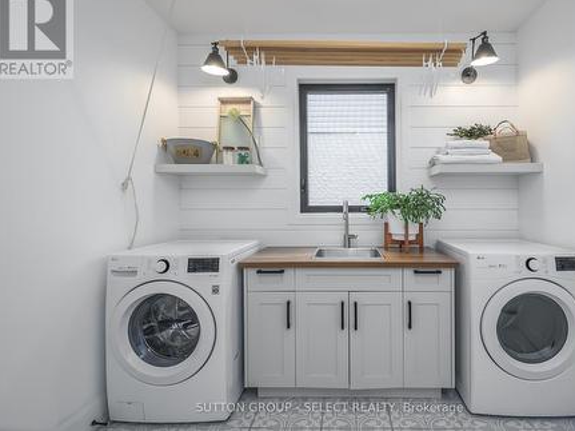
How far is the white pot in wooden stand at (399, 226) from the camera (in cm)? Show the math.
Edge pixels: (384, 218), (419, 232)
Real size ~ 27.2 cm
Size in the image = sqrt((419 - 384)**2 + (232 - 218)**2) = 38 px
Focal length ~ 330 px
Distance from the camera = focal length * real size / size in the image = 330 * 27.2 / 38 = 236.2 cm
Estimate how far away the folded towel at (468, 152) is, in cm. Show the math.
Edge pixels: (445, 151), (491, 151)
Real size ~ 33.1 cm
Size in the image = 491 - 445 = 46 px
Distance from the camera = focal length * real size / size in the image = 330 * 33.1 / 46 = 237.5 cm
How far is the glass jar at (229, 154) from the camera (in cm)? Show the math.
Edge pixels: (228, 146), (228, 165)
Real size ~ 14.1 cm
Size in the image = 165 - 146 = 19 px
Distance from the camera = focal length * real size / size in the image = 330 * 14.1 / 19 = 244.9 cm
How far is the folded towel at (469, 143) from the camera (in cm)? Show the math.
Edge pixels: (444, 143), (489, 144)
Real size ~ 31.9 cm
Size in the image = sqrt((489 - 444)**2 + (144 - 143)**2) = 45 px
Distance from the camera = focal length * real size / size in the image = 330 * 31.9 / 45 = 233.9 cm
